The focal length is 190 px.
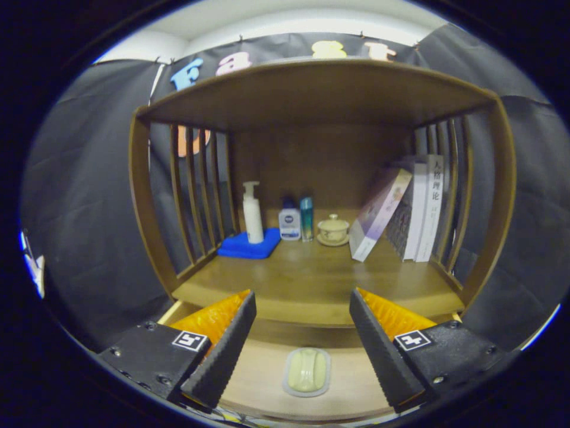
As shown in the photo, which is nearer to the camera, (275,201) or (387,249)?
(387,249)

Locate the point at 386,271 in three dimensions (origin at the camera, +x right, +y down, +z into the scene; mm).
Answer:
(205, 135, 333)

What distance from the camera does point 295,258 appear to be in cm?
43.5

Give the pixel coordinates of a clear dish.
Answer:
(307, 371)

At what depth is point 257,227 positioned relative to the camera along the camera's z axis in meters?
0.509

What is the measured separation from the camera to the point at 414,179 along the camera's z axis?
0.302 meters

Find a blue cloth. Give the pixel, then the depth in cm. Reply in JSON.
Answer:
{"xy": [247, 246], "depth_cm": 46.5}

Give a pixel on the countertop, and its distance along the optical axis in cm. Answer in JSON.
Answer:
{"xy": [310, 285], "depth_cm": 32.4}

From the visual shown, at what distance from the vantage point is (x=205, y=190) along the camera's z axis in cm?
43.3

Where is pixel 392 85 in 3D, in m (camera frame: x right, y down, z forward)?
(0.149, -0.219, 0.179)

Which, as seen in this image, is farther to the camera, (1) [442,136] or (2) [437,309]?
(1) [442,136]

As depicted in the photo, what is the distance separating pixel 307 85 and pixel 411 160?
265mm

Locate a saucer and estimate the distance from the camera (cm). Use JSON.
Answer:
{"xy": [335, 244], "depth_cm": 47.1}

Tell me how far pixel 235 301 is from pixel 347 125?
0.505 m

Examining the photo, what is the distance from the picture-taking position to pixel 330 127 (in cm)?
45.4

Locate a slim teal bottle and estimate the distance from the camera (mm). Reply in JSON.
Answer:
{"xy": [306, 219], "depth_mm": 514}

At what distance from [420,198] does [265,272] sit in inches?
14.29

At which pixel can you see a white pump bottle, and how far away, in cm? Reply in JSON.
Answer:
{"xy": [252, 214], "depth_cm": 49.8}

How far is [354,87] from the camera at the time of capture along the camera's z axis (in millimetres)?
214

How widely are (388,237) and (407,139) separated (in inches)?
12.82

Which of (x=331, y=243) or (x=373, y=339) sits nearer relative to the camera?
(x=373, y=339)

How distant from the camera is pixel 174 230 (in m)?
1.022

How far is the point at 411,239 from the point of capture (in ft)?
1.103
